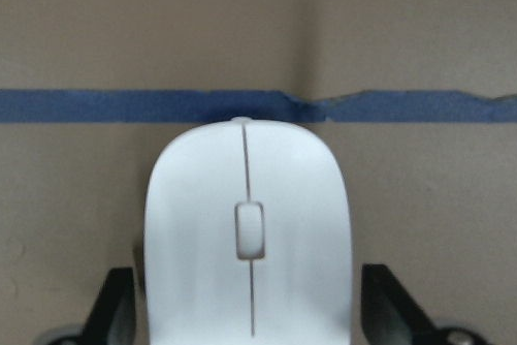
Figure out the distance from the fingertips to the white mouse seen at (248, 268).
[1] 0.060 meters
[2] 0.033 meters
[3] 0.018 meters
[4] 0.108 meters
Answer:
[2]
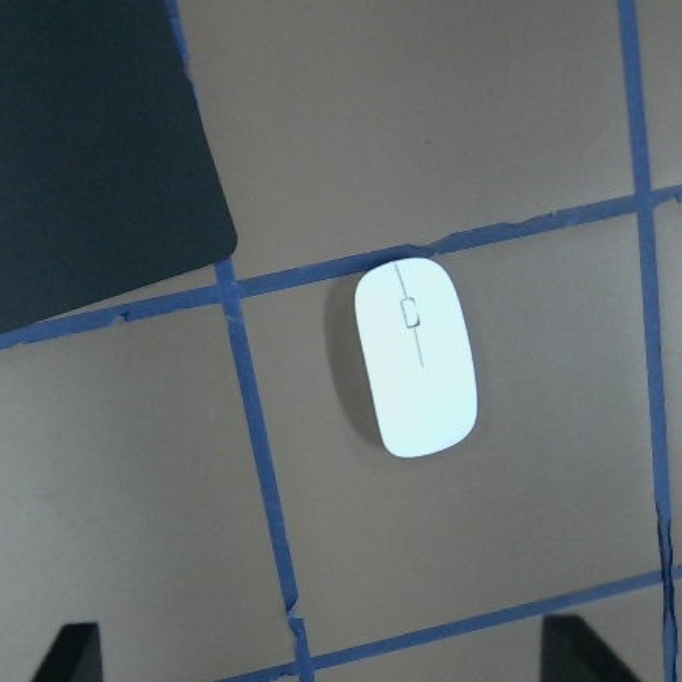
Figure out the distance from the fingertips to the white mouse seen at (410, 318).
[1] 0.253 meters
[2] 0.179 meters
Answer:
[1]
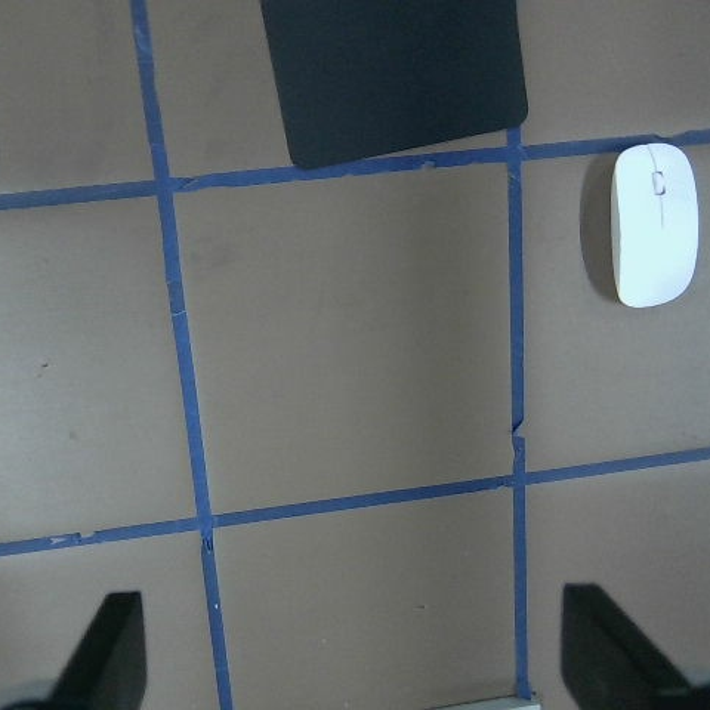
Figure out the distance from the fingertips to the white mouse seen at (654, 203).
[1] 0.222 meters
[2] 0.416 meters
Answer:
[2]
